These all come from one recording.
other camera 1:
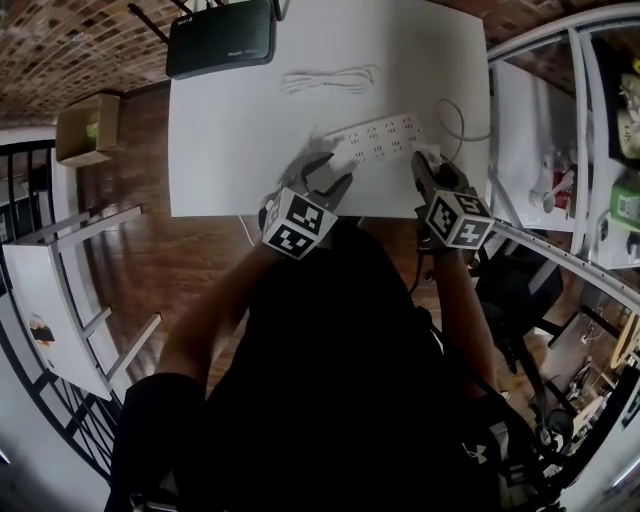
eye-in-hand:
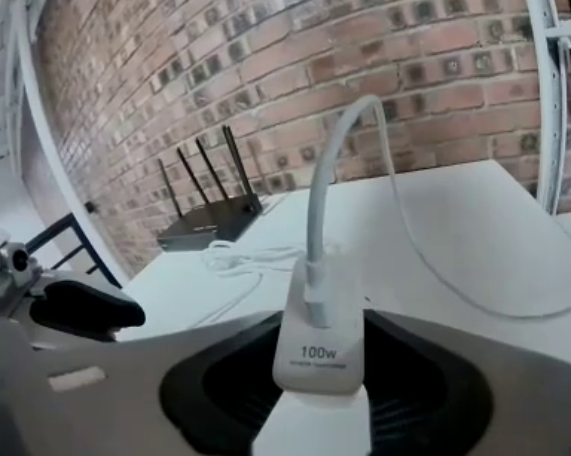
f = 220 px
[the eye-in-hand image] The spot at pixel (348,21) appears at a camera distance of 32.3 cm.
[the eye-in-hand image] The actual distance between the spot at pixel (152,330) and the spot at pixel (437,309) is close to 39.3 cm.
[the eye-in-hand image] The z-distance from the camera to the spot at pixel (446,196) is 30.9 cm.
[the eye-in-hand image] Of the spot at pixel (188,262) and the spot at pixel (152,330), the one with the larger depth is the spot at pixel (188,262).
